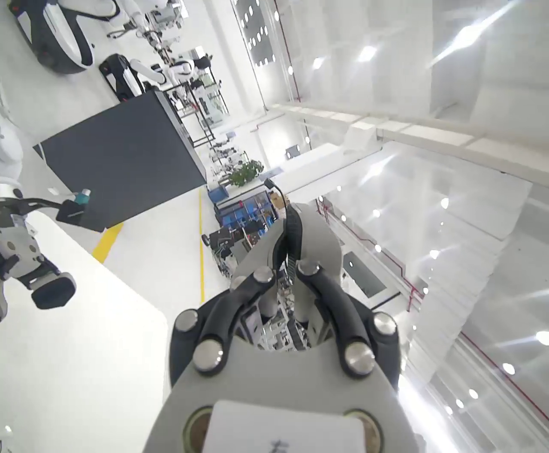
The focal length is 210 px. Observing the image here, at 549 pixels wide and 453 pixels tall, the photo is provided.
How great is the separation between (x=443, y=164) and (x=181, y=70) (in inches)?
170.01

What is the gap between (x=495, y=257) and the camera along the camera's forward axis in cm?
274.3

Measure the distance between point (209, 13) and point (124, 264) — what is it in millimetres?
6226

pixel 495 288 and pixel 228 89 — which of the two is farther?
pixel 228 89

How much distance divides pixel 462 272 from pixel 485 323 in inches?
48.10

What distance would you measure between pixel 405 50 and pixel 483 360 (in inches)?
237.96

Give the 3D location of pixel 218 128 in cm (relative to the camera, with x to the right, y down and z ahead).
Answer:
(-180.9, -271.9, 639.1)

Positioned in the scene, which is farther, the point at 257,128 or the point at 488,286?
the point at 257,128

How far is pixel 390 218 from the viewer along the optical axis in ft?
16.671

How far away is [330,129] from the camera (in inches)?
200.96

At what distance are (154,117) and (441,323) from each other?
6033 millimetres

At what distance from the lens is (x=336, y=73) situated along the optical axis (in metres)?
4.663

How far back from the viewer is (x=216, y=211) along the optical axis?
5.650m

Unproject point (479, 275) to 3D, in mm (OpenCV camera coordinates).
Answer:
(3246, 969, 3058)

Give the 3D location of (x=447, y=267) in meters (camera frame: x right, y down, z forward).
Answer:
(3.158, 0.979, 3.619)

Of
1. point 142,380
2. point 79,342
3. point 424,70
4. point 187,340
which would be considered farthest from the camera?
point 424,70

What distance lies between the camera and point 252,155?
6885 millimetres

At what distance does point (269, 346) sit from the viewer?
3768 mm

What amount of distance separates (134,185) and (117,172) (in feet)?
0.465

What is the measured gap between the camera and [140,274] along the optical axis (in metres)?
1.843

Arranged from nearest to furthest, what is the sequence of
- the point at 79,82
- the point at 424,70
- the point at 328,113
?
the point at 79,82 < the point at 424,70 < the point at 328,113

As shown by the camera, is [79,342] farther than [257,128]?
No

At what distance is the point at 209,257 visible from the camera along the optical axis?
4.079 m
